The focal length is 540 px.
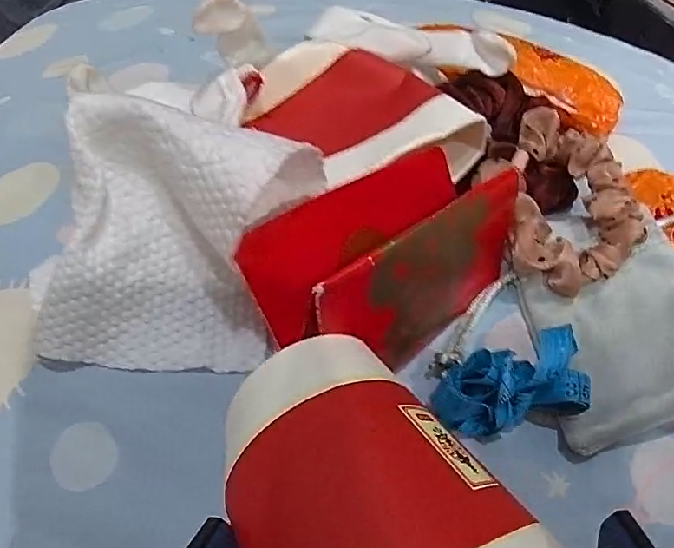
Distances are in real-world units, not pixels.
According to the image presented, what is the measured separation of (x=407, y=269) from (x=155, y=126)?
0.087 meters

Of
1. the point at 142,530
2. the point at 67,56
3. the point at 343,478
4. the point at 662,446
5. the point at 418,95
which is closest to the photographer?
the point at 343,478

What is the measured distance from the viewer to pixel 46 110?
0.284 metres

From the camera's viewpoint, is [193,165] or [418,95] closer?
[193,165]

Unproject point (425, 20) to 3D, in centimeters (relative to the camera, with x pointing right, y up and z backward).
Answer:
(6.0, 19.6, -37.0)

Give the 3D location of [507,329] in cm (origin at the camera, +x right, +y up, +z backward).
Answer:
(6.2, -2.0, -18.8)

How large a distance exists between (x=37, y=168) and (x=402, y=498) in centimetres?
24.8

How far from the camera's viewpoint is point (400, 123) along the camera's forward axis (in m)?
0.198

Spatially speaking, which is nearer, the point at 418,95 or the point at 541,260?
the point at 541,260

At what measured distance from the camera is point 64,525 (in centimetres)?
13.2

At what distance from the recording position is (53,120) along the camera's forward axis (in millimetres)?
275

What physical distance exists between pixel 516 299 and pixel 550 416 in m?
0.051

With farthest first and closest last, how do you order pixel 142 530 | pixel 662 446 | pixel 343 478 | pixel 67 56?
pixel 67 56 → pixel 662 446 → pixel 142 530 → pixel 343 478

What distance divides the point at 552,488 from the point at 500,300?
0.076 meters

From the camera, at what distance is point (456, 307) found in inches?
7.28

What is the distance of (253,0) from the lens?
38.9 centimetres

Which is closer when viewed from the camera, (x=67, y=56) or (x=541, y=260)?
(x=541, y=260)

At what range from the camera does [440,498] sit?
3.72 inches

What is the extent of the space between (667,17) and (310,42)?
1.806ft

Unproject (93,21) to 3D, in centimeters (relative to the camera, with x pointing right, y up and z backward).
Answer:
(-21.1, 22.1, -38.4)

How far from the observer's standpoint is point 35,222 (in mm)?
217

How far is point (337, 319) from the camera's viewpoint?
0.146m

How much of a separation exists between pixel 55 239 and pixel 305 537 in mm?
178
